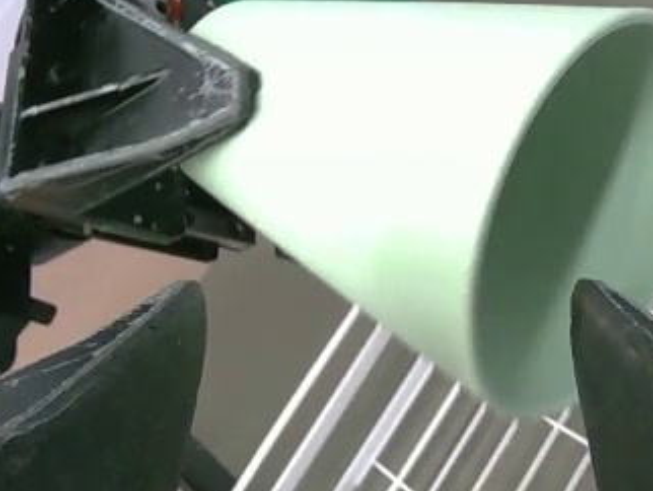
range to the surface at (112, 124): 21.6 cm
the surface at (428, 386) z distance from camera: 59.7 cm
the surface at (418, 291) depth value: 14.0 cm
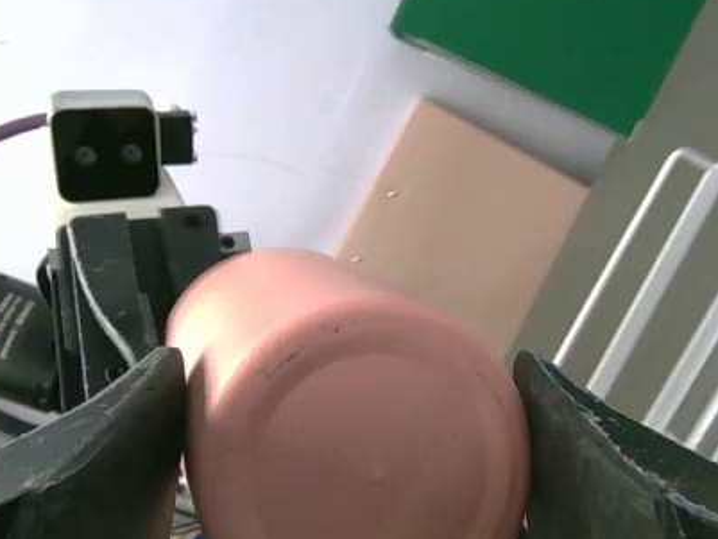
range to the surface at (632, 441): 9.4 cm
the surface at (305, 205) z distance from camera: 82.7 cm
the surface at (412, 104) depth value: 80.7 cm
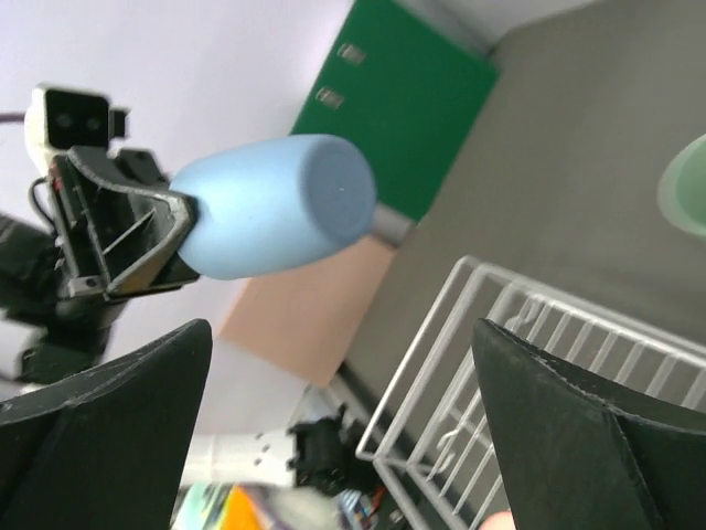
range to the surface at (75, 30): 63.2 cm
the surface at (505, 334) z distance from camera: 12.4 cm
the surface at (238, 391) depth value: 87.8 cm
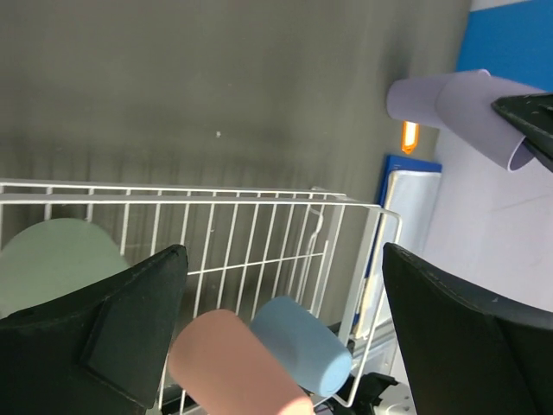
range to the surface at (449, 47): 63.0 cm
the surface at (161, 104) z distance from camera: 30.6 cm
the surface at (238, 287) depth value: 42.9 cm
